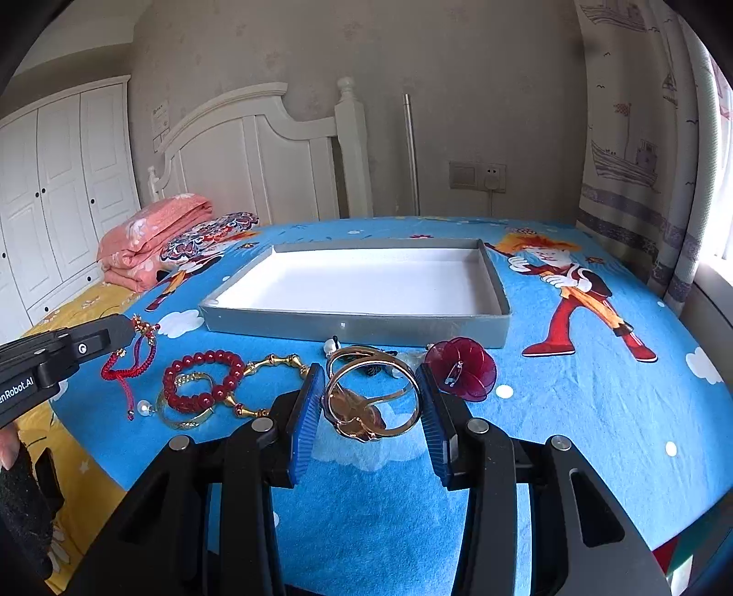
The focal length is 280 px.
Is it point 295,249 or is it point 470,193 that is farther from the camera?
point 470,193

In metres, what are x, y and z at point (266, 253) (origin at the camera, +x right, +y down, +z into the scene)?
(-0.144, -0.071, 0.380)

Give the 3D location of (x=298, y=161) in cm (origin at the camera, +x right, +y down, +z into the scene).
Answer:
(-25.0, -50.8, 90.5)

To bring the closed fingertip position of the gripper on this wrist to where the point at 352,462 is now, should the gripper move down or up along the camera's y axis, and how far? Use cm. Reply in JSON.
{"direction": "down", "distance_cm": 5.4}

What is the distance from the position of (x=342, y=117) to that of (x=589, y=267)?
789 mm

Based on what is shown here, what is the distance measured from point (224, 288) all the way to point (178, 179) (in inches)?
57.38

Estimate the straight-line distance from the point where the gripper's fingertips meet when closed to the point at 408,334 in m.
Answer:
0.093

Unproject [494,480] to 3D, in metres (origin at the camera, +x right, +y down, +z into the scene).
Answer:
(0.030, 0.043, 0.054)

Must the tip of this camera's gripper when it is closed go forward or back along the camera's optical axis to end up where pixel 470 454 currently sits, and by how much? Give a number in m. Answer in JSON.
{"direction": "back", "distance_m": 0.059}

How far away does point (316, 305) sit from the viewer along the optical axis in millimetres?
292

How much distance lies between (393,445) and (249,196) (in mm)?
1189

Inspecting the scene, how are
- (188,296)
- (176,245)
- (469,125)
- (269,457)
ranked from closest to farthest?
(269,457)
(188,296)
(469,125)
(176,245)

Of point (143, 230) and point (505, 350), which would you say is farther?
point (143, 230)

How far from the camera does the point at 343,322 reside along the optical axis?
0.727 ft

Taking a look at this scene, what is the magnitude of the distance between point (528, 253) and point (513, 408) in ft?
0.939

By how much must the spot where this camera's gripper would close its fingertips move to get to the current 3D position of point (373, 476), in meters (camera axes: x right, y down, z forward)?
(0.001, 0.058, 0.005)

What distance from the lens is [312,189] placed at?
94.5 cm

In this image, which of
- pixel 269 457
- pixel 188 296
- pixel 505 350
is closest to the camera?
pixel 269 457

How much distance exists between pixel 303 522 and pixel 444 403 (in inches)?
3.93

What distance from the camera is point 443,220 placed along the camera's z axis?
53.1 cm

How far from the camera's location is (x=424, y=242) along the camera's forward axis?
1.141 feet

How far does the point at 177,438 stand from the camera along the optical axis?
6.4 centimetres

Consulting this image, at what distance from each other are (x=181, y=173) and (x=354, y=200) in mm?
1096

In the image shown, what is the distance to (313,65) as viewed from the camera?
72.7 cm

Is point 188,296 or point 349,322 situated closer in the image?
point 349,322

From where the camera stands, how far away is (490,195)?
761 millimetres

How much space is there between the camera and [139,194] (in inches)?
61.25
